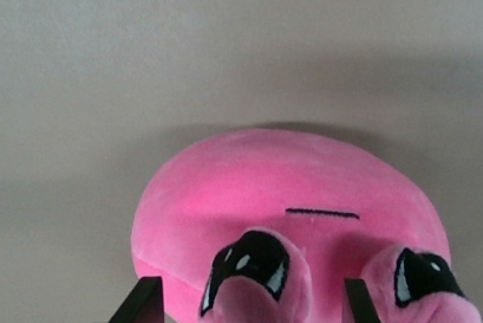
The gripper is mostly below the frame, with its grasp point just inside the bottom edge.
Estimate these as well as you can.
### Is moving up or moving down in the wrist cam view what aims the gripper at the pink toy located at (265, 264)?
up

### Quick check: fingertips to the pink toy, along the approach axis, how far?
roughly 10 mm

### Which way, and how far, should the hand shift sideways to be centered on the pink toy?
right: 5 mm

